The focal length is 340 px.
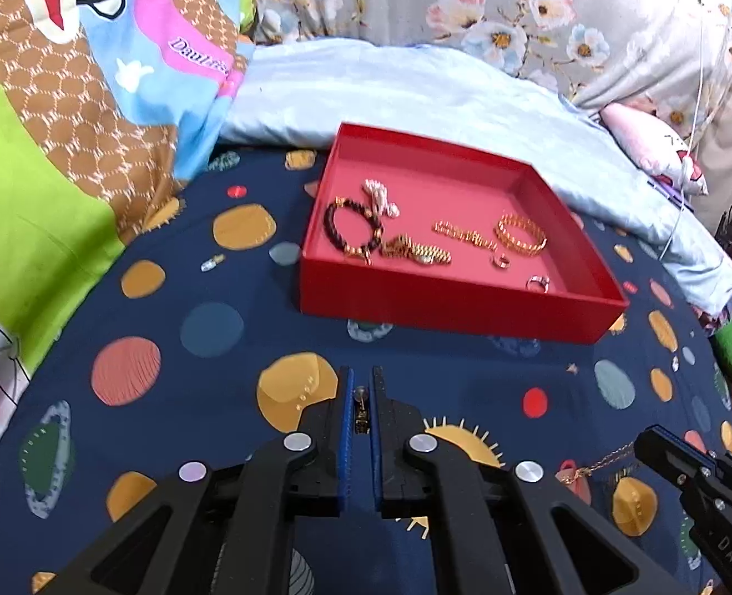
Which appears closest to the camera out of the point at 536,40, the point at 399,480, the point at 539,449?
the point at 399,480

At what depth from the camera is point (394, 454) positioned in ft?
0.243

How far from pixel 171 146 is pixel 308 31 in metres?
0.943

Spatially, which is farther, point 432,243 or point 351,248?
point 432,243

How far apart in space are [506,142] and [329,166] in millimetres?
341

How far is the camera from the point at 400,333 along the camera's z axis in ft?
0.717

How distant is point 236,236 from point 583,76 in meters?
1.279

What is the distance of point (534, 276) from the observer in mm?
290

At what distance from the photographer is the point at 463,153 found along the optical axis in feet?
1.209

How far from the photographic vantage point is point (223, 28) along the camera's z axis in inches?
17.13

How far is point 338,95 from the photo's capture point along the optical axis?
0.455 meters

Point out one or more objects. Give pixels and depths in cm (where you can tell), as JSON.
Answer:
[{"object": "red tray", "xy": [449, 304], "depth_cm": 20.6}, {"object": "small earring", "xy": [360, 408]}]

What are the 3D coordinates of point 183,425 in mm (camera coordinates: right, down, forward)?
(-96, 69, 153)

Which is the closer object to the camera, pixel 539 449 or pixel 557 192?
pixel 539 449

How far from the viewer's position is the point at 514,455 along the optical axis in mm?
173

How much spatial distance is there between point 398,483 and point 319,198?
0.203 metres

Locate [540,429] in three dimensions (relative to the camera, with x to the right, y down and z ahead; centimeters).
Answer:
(11.1, 8.5, 18.6)

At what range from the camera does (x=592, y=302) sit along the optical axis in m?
0.201
